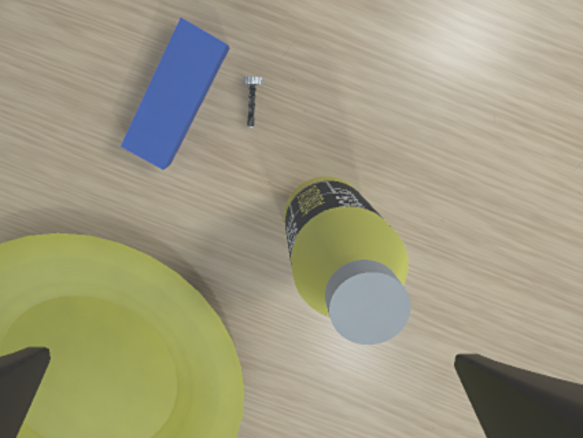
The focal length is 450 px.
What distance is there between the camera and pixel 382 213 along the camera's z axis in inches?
11.96

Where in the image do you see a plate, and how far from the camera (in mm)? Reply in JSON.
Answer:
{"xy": [102, 345], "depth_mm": 314}

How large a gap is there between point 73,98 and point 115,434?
0.25 meters

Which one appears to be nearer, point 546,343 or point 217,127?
point 217,127

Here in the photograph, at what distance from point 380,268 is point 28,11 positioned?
0.25 m

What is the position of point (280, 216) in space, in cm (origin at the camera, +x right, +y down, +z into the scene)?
(-0.8, -0.2, 30.0)

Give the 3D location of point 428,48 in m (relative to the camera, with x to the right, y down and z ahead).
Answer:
(0.079, -0.100, 0.278)

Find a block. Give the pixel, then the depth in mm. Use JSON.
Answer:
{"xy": [174, 94], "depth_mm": 253}

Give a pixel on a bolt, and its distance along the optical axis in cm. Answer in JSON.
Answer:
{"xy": [251, 96], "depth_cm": 27.1}

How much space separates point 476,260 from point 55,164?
0.29 m

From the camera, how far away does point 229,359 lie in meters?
0.31

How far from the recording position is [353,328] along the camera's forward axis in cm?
17.5

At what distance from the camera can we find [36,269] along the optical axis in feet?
0.94

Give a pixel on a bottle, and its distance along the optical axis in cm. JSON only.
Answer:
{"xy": [347, 260], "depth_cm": 18.6}

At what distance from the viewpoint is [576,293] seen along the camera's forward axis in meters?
0.33

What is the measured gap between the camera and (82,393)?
0.32m

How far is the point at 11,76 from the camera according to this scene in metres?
0.27

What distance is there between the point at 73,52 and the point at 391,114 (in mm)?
199

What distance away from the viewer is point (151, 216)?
0.968 feet
